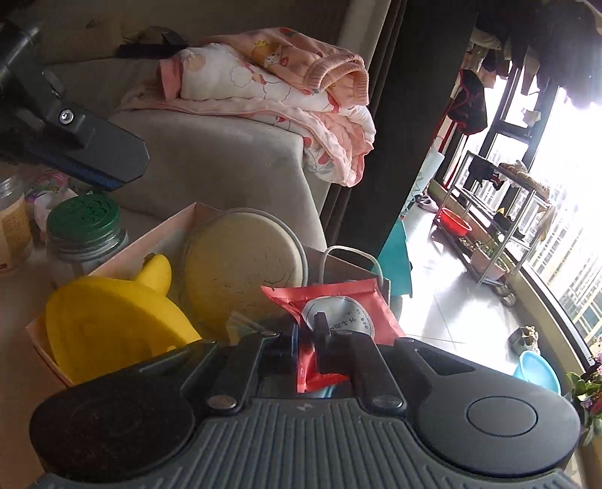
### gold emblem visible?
No.

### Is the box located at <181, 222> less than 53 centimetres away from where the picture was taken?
Yes.

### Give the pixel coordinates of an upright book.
Not in frame.

